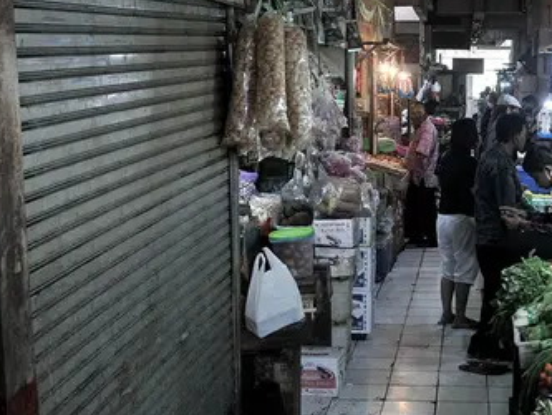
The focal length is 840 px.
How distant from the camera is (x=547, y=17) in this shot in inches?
752

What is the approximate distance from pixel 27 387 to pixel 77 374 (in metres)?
0.45

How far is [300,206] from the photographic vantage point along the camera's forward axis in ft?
22.6

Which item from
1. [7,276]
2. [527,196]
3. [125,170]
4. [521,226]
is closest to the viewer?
[7,276]

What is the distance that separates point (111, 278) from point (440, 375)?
169 inches

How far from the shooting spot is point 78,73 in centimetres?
343

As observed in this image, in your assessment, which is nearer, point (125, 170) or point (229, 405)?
point (125, 170)

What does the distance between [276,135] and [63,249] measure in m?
2.33

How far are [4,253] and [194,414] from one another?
236cm

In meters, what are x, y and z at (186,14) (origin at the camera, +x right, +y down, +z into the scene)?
(-0.47, -1.05, 4.69)

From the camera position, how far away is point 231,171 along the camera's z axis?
220 inches

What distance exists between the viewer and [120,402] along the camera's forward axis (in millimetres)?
3899

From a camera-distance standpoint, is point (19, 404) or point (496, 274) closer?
point (19, 404)

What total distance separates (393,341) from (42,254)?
5.68 metres

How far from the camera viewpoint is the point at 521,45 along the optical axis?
76.3 feet

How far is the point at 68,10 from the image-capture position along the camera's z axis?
333 centimetres

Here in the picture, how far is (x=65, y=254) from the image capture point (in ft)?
11.1

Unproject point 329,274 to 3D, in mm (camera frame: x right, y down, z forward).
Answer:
(434, 543, 6812)

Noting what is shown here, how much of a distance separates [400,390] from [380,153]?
616 centimetres

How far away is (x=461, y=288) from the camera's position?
28.1 feet

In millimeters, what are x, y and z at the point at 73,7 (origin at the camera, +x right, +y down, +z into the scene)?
(-755, -764, 3367)

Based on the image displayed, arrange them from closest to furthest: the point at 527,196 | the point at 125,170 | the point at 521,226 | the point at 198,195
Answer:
1. the point at 125,170
2. the point at 198,195
3. the point at 521,226
4. the point at 527,196
